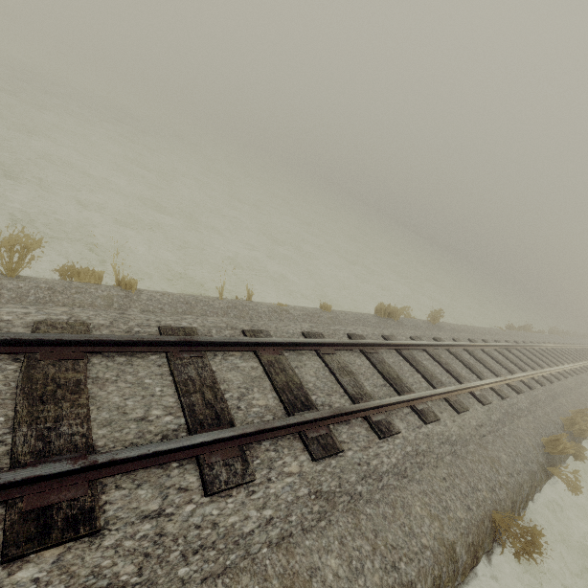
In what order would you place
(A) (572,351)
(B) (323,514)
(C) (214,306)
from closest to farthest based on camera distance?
1. (B) (323,514)
2. (C) (214,306)
3. (A) (572,351)

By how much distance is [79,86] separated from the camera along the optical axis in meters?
26.5

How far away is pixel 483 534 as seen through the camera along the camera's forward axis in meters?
4.48

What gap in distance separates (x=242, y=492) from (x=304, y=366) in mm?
2533

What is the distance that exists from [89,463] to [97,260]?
6114 mm

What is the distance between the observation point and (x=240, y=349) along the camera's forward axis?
4904 millimetres

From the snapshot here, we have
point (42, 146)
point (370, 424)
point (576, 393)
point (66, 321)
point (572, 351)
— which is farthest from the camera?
point (572, 351)

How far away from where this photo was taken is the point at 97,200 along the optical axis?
10.0 meters

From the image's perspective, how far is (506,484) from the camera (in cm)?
549

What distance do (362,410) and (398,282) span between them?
678 inches

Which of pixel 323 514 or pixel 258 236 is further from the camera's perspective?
pixel 258 236

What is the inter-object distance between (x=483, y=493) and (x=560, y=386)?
10.5 meters

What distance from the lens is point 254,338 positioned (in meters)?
5.04

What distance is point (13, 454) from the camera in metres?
2.50

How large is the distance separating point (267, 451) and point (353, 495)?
1.24 meters

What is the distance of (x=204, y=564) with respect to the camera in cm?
255

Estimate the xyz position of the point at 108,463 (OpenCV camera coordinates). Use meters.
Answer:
(-1.58, 1.45, 2.61)

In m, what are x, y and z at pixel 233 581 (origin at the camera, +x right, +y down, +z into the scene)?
(-0.52, 2.45, 2.58)

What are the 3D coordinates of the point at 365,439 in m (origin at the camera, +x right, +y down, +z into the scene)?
(1.07, 2.17, 4.54)

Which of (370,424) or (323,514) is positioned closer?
(323,514)

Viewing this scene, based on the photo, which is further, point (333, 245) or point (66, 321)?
point (333, 245)

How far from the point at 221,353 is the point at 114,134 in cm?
1896

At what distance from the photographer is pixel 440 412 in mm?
6179
